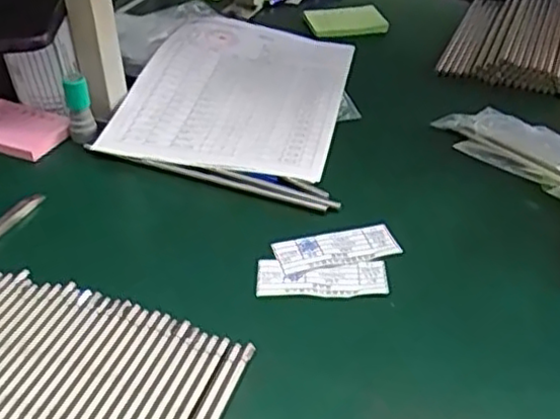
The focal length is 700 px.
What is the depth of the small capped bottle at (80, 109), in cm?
66.6
